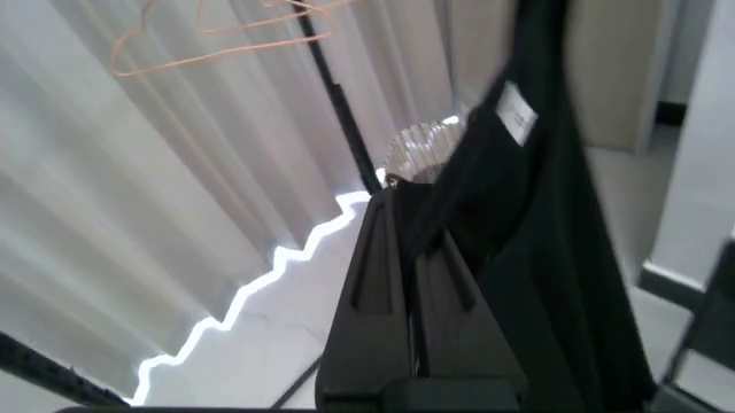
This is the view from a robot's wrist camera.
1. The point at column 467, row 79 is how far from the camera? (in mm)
1779
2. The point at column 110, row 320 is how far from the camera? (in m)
1.192
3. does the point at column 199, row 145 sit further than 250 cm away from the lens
No
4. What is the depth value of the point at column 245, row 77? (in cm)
120.4
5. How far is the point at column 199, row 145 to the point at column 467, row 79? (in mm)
1241
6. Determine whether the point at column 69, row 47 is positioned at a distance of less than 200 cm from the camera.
Yes
